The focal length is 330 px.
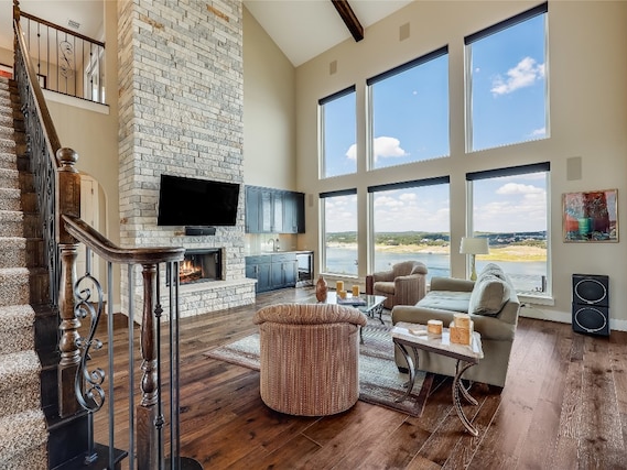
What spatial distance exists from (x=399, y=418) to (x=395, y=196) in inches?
205

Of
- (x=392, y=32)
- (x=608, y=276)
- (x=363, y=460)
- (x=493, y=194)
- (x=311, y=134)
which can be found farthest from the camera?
(x=311, y=134)

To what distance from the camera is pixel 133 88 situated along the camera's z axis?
201 inches

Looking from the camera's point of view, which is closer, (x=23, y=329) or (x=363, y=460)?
(x=23, y=329)

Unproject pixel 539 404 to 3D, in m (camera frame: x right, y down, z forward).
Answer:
(1.78, 1.34, 2.59)

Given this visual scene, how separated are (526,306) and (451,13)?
207 inches

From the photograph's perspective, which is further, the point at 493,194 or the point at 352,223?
the point at 352,223

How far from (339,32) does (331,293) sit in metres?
6.16

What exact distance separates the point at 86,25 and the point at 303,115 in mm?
5009

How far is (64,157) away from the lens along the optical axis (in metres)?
1.52

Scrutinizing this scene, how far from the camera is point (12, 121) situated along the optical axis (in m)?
3.26

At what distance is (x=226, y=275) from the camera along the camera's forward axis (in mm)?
6073

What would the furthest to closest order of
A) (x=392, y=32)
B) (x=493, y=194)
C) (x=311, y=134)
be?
1. (x=311, y=134)
2. (x=392, y=32)
3. (x=493, y=194)

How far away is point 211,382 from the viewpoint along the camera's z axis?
2978 mm

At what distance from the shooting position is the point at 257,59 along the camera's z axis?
25.4 ft

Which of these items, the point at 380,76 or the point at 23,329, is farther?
the point at 380,76

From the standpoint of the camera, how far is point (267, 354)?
8.31 ft

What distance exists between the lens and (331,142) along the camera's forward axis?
815 cm

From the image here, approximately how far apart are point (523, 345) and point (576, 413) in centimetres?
163

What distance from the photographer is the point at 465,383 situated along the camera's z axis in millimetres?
2983

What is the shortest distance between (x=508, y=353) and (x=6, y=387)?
10.7ft

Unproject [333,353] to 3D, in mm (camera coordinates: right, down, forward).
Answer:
(146, 876, 2426)

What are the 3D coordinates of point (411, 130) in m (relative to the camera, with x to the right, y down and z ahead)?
(2.00, -2.14, 6.72)
